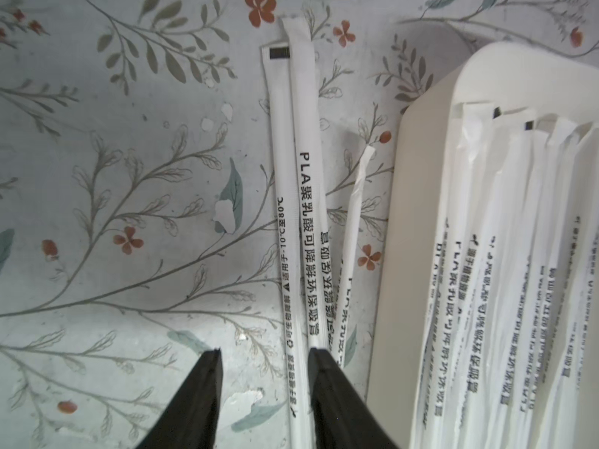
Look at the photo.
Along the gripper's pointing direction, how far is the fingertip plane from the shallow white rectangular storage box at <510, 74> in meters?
approximately 0.073 m

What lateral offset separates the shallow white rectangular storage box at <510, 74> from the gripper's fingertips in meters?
0.112 m right

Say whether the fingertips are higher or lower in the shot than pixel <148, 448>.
higher

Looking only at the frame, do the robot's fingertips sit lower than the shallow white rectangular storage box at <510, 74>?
yes

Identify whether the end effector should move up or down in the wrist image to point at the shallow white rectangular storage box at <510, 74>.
up

